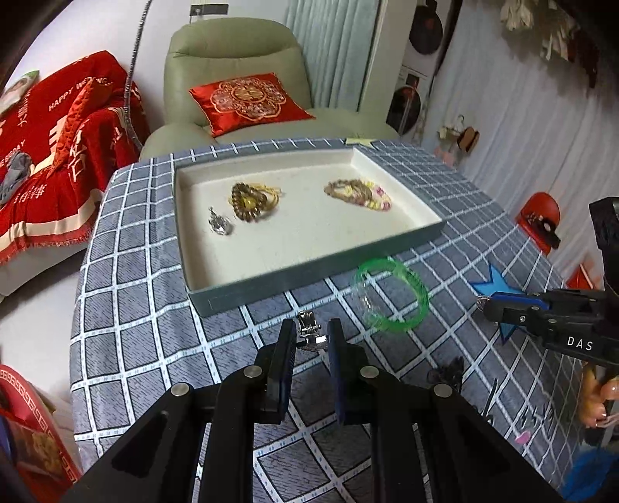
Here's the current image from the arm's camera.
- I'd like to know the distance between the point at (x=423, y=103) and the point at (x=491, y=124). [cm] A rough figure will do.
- 70 cm
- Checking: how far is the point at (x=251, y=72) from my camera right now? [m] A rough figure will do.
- 0.86 m
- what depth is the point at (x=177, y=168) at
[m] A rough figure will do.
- 0.26 m
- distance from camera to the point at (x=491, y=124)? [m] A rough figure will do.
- 1.43 m
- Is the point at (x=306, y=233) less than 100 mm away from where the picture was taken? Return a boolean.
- False
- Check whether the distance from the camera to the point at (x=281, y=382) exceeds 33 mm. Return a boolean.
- True
